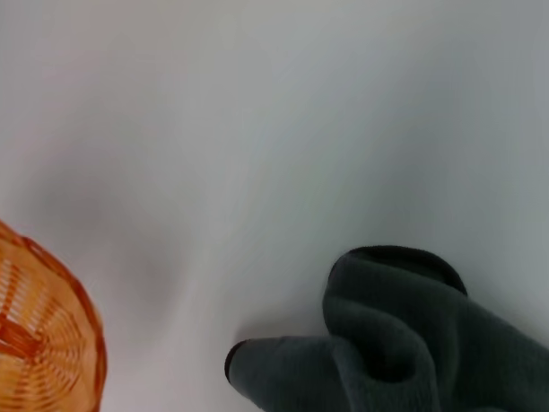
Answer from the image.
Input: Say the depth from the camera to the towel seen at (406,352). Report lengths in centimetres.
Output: 25.9
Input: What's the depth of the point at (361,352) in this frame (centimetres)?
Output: 27.4
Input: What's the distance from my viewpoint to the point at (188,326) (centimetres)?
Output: 36.4
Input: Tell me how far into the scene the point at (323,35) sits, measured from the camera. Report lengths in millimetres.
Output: 382
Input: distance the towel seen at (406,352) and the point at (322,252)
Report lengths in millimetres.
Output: 108
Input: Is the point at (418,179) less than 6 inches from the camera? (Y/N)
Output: N
